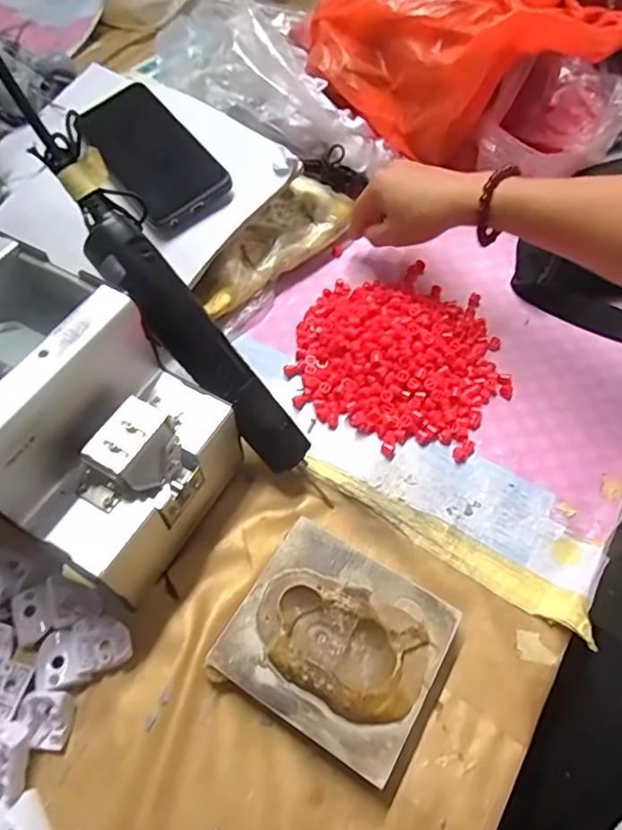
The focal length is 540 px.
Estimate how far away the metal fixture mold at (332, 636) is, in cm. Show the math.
Opposite edges: (249, 591), (423, 707)
True span across the view ≈ 12.5 cm
Apparent span = √((423 − 249)² + (707 − 591)²) = 209 px
Depth = focal length × true span / apparent span = 540 × 12.5 / 209 = 32.3 cm
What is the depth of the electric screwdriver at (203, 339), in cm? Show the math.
Opposite edges: (81, 201), (295, 467)
True span across the view ≈ 23.0 cm
Apparent span = √((295 − 81)² + (467 − 201)²) = 341 px
Depth = focal length × true span / apparent span = 540 × 23.0 / 341 = 36.4 cm
